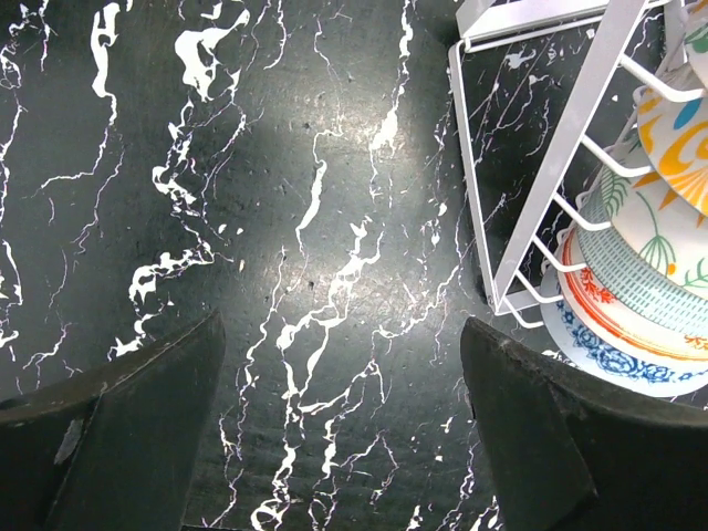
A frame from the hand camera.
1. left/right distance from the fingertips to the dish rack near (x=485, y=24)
87mm to the right.
